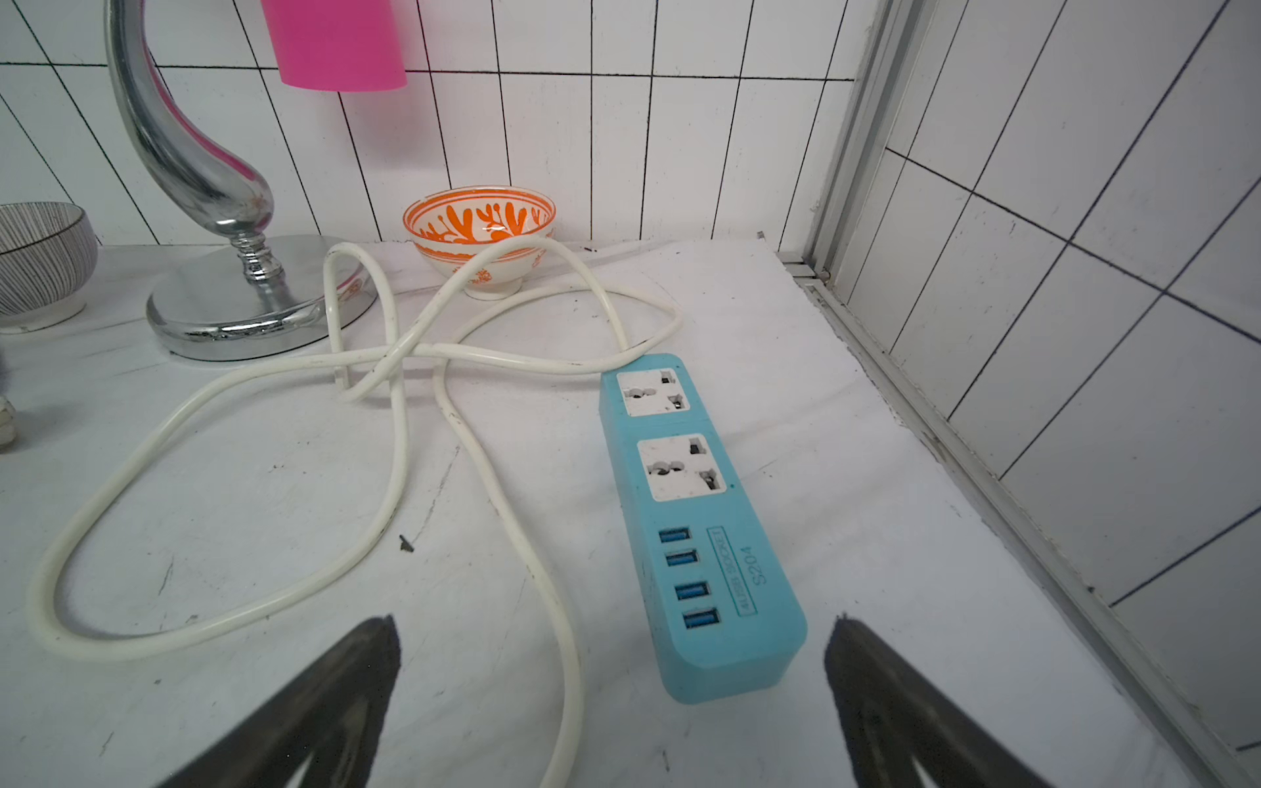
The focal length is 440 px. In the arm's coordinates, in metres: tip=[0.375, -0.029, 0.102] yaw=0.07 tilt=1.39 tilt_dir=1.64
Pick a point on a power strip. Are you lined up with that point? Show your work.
Power strip: at (720, 600)
Spot straight below the gripper: (611, 772)
Error right in the image ≈ 0.037 m
Error up in the image ≈ 0.036 m
Image right, in the arm's axes = (cos(yaw), sin(yaw)) = (cos(0.07), sin(0.07)) = (0.998, 0.070)
Image up, in the arm's axes = (-sin(yaw), cos(yaw)) = (-0.070, 0.998)
Move = error right · image right + error up · image up = 0.037 · (0.998, 0.070) + 0.036 · (-0.070, 0.998) = (0.034, 0.039) m
New position = tip + move = (0.375, -0.029) + (0.034, 0.039) = (0.409, 0.010) m
Length of the move = √(0.034² + 0.039²) = 0.052 m
Lined up (within 0.02 m)? 0.052 ≥ 0.02, so no
